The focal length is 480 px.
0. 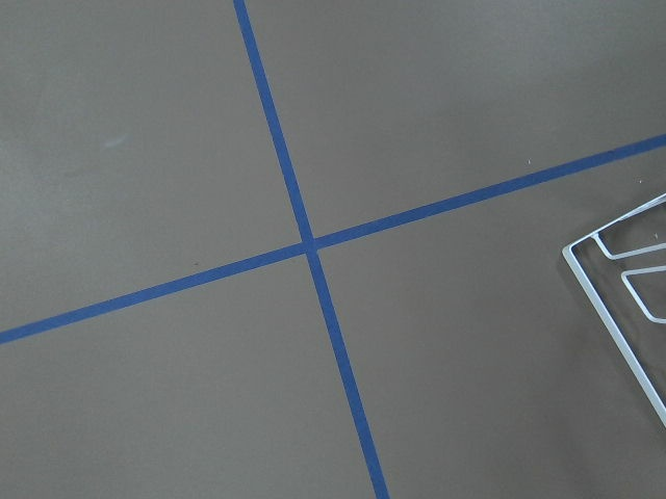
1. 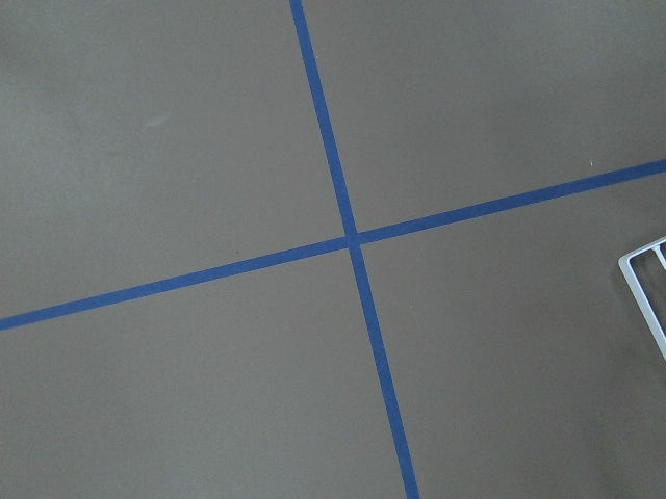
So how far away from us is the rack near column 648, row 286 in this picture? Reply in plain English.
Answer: Close to 37.6 centimeters.
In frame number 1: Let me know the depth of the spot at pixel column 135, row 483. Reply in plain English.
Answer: It's 40.9 centimeters away.
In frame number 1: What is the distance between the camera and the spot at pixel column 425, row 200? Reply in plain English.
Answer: Roughly 39.8 centimeters.
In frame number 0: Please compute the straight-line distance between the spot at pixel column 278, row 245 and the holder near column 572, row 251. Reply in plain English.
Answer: About 24.5 centimeters.
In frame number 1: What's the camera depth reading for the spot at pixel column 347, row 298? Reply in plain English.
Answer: Close to 40.0 centimeters.
